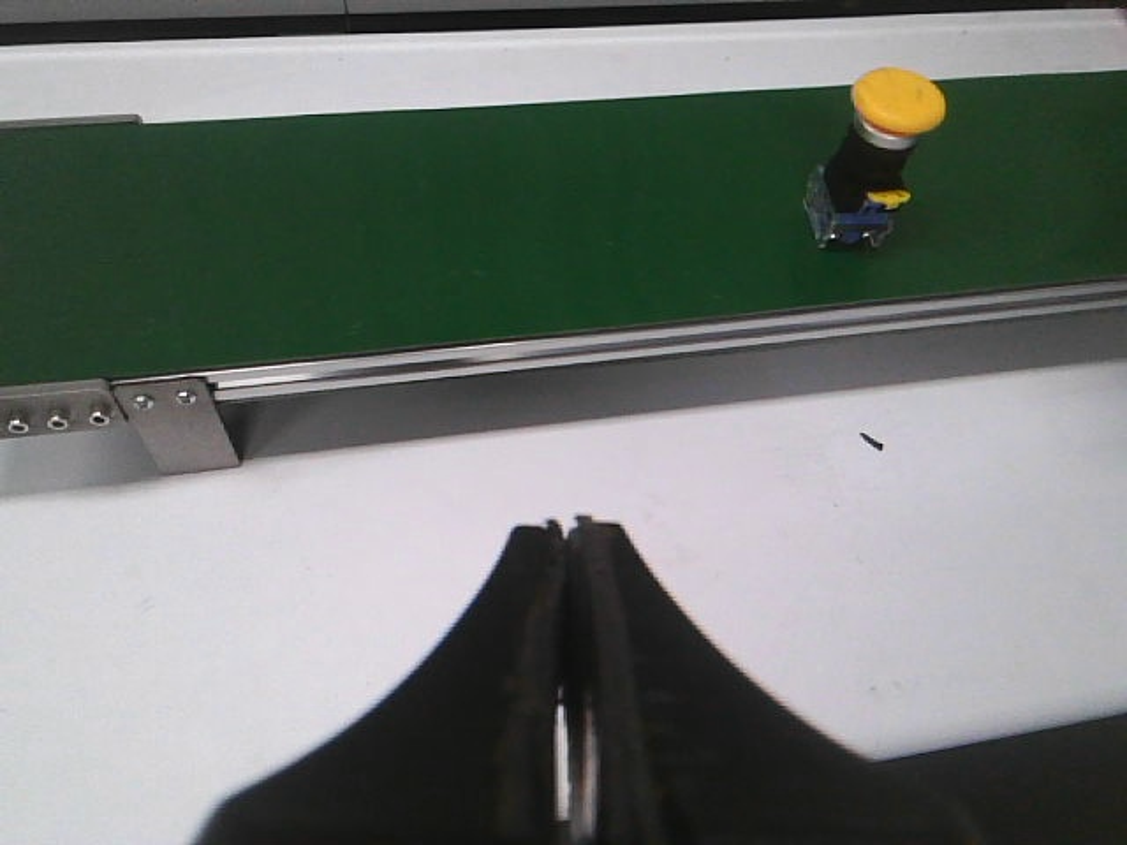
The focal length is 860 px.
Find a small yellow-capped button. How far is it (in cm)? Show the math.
Position in the image: (898, 101)
Edges: (853, 101), (944, 101)
Apparent span = 944 - 853 = 91 px
Actual span ≈ 3.6 cm
Depth = focal length · actual span / apparent span = 860 · 3.6 / 91 = 34.0 cm
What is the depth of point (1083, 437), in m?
0.441
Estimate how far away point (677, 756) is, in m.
0.066
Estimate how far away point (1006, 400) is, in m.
0.451
